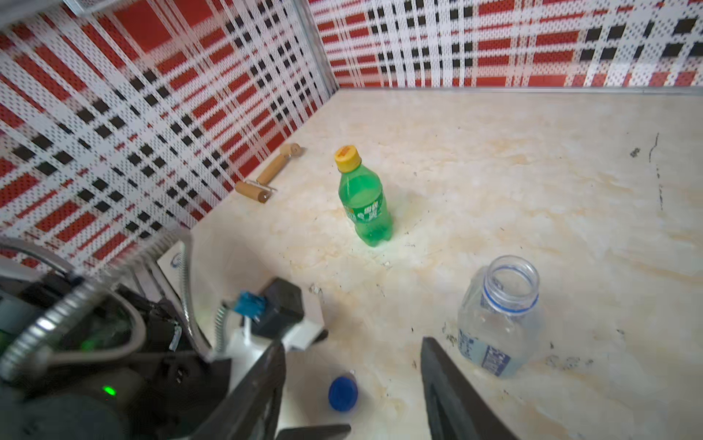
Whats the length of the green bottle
About 15.2 centimeters.
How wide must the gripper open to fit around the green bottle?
About 5.8 centimeters.
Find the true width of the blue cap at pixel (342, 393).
About 3.7 centimeters.
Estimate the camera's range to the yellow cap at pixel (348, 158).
About 29.9 centimeters.
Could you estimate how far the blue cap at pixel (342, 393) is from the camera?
About 28.5 centimeters.
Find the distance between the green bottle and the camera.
About 32.9 centimeters.
